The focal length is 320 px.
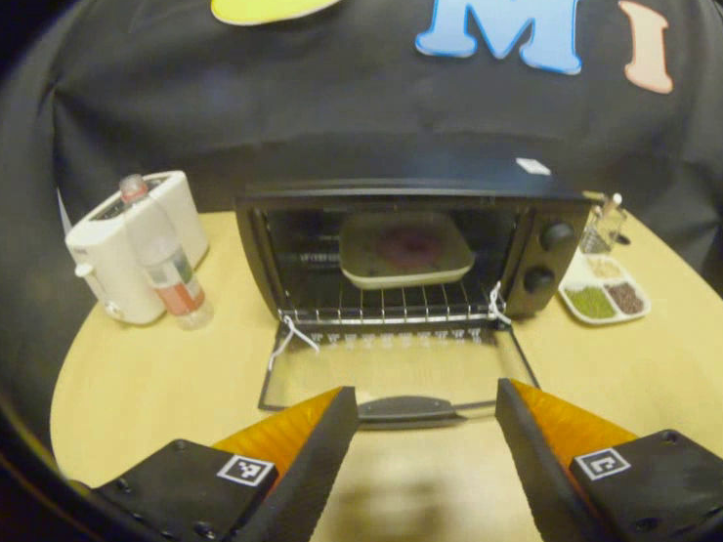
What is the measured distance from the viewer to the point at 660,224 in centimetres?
56.6

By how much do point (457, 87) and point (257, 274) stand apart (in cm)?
49.6

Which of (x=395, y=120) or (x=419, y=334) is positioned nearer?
(x=419, y=334)

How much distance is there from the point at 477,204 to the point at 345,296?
210mm

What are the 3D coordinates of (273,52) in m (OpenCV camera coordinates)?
(-0.190, -0.444, 0.427)

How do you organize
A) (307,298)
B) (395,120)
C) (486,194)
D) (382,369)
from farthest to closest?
(395,120)
(307,298)
(382,369)
(486,194)

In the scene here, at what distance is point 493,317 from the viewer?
1.126 feet

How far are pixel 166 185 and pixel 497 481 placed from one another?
0.608 m

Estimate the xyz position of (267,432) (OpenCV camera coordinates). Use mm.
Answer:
(-39, 69, 101)

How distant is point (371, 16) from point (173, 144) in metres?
0.499

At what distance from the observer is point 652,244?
1.508 ft

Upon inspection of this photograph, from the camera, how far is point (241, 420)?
0.287 meters

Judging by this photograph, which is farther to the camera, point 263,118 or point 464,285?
point 263,118

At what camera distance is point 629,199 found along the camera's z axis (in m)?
0.565

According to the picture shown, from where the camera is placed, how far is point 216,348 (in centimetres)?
37.7

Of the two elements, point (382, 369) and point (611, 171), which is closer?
point (382, 369)

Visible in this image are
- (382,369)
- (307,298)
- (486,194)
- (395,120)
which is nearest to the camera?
(486,194)

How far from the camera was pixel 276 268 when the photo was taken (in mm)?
341

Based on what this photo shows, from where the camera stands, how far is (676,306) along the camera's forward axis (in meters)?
0.317

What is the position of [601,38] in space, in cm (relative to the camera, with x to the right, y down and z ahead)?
(47.2, -55.7, 32.1)

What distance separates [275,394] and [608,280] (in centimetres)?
51.0

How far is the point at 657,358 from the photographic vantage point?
0.261 metres

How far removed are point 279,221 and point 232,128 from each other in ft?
1.224
